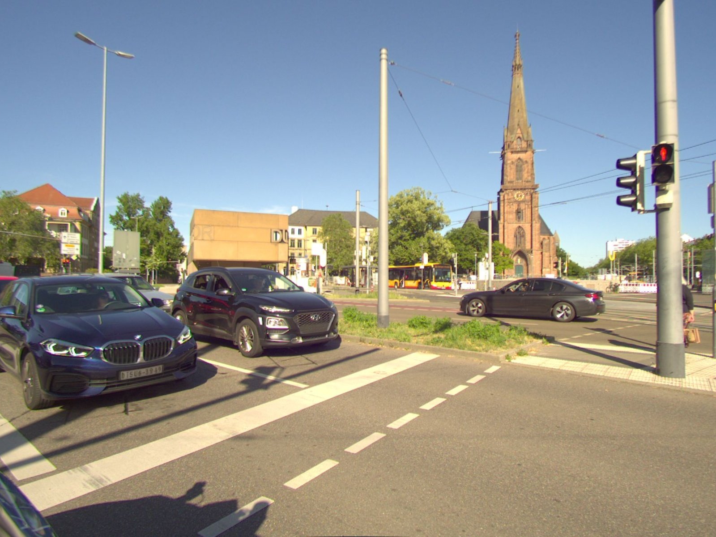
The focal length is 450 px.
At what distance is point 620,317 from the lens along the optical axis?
16.6m

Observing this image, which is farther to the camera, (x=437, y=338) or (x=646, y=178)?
(x=437, y=338)

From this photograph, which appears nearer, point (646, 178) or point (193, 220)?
point (646, 178)

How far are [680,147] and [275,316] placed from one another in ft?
20.7

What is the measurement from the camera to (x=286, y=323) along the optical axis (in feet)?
24.3

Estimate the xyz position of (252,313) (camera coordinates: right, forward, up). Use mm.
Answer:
(-1738, 7356, -727)

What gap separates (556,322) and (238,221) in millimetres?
35387

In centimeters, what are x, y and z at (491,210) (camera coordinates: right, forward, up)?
(1047, 3514, 442)

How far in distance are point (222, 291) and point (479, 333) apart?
5.35 m

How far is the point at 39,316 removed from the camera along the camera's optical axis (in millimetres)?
5331

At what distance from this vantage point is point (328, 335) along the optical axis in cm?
794

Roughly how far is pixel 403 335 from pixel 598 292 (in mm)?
8209

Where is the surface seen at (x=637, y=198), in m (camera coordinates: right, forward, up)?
(3.99, 6.38, 0.97)

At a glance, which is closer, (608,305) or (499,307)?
(608,305)

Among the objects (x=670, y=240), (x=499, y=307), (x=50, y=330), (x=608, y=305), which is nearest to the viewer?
(x=50, y=330)

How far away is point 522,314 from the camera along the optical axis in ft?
50.5

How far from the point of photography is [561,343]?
9891 mm

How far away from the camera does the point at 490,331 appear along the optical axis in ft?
29.7

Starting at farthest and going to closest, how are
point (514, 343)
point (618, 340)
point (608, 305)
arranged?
1. point (608, 305)
2. point (618, 340)
3. point (514, 343)

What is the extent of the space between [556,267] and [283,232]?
2652 cm

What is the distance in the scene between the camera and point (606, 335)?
11.4m

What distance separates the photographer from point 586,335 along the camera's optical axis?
1129 centimetres

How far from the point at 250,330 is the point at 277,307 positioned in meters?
0.65
